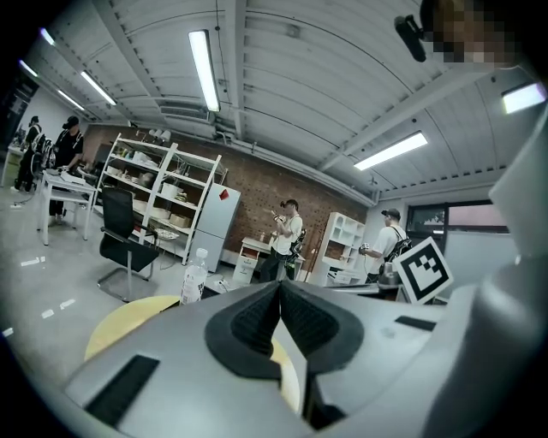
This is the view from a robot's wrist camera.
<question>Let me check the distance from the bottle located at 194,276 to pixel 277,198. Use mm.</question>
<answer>approx 2648 millimetres</answer>
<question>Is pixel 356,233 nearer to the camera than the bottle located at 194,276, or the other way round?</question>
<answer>The bottle located at 194,276 is nearer the lens.</answer>
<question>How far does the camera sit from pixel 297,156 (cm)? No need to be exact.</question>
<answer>The depth is 289 centimetres.</answer>
